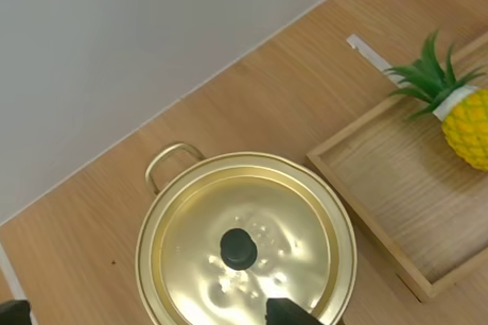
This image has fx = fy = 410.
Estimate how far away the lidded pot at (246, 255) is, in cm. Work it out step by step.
Physical size ≈ 16.8 cm
Opposite edges: (137, 246), (355, 275)
Apparent size = √((355 − 137)² + (275 − 246)²) = 220 px
Distance from the camera = focal length × physical size / apparent size = 410 × 16.8 / 220 = 31.3 cm
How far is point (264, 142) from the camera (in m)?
0.42
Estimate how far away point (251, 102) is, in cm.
44.3
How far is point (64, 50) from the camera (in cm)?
32.5
